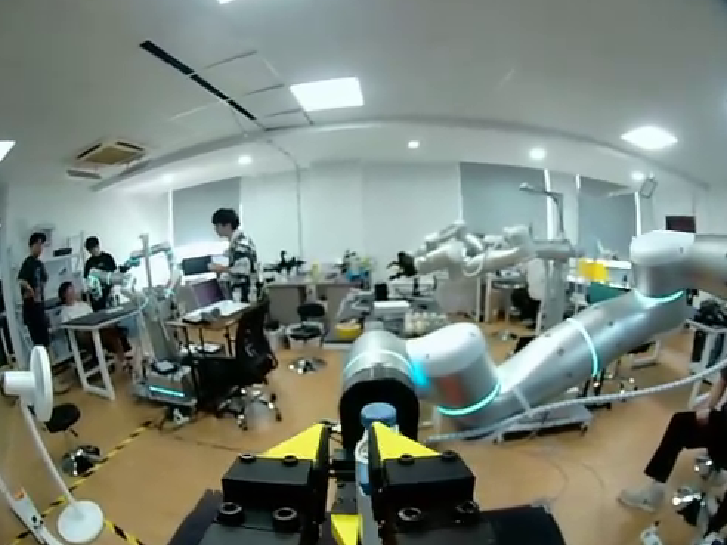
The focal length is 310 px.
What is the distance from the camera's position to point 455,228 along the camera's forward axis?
2400 mm

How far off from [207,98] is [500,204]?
4.433 meters

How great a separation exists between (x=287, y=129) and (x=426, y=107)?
157.9 centimetres

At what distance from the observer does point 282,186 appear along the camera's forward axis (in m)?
5.031

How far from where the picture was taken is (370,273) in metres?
4.036

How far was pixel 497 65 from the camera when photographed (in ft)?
6.300

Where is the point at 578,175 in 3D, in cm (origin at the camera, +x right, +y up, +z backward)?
(393.4, 190.5, -458.7)

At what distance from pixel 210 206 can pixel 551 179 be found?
6160 millimetres

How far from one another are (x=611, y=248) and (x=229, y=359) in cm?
611.6

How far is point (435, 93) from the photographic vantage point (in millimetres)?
2614

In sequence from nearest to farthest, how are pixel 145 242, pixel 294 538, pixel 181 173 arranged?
pixel 294 538 < pixel 145 242 < pixel 181 173

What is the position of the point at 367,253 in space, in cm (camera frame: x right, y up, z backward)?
(6.0, 30.4, -497.0)

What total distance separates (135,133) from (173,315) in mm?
2038

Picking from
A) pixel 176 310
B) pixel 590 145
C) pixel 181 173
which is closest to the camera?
pixel 176 310

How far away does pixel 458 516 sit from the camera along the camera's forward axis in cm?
6.1

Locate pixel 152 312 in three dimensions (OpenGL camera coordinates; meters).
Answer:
(-1.778, -0.293, -2.213)

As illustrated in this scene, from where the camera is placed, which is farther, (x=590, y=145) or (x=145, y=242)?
(x=590, y=145)

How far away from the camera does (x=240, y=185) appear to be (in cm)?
510.9

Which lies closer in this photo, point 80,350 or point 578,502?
point 578,502

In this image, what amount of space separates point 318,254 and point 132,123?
344.6 cm

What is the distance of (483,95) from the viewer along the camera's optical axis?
251.8 centimetres

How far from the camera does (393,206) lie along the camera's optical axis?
4.878 meters
